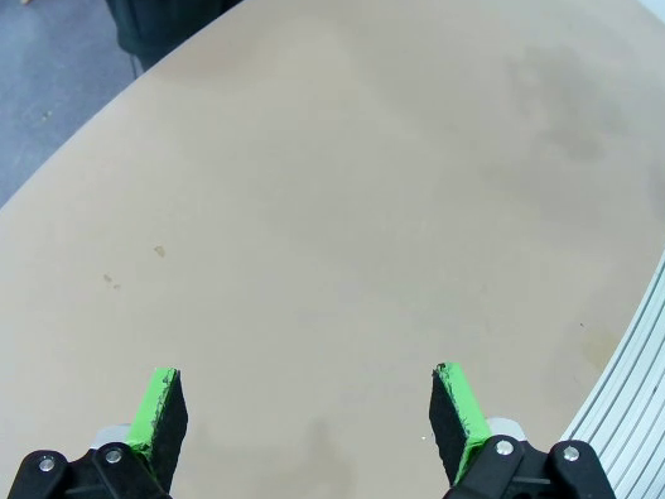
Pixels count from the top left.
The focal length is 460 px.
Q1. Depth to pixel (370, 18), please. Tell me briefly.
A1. Around 51.1 centimetres.

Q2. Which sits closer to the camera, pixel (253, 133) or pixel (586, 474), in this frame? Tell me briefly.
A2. I'd say pixel (586, 474).

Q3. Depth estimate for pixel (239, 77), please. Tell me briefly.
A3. Around 47.6 centimetres.

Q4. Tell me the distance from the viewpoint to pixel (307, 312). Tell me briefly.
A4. About 40.1 centimetres.

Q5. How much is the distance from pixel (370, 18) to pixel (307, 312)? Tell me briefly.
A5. Roughly 36.3 centimetres.

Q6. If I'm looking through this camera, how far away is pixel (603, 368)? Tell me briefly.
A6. Pixel (603, 368) sits about 39.7 centimetres away.

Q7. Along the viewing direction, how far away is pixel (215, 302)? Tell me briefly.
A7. Depth: 40.0 centimetres.

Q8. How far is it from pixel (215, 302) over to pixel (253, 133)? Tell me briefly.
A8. Looks like 17.7 centimetres.

